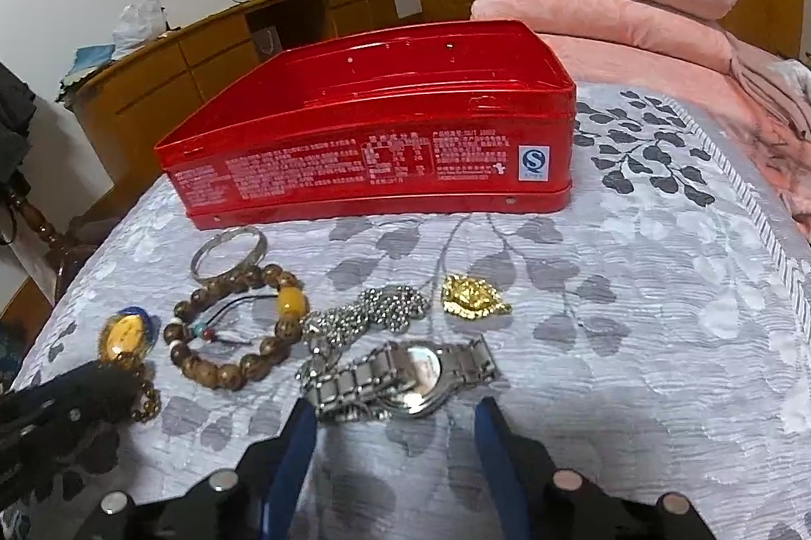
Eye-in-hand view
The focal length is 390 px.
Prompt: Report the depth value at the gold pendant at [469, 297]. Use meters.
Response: 0.156

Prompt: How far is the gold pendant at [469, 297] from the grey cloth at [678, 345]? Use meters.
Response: 0.091

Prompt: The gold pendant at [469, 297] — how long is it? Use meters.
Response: 0.029

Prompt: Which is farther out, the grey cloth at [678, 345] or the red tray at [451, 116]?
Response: red tray

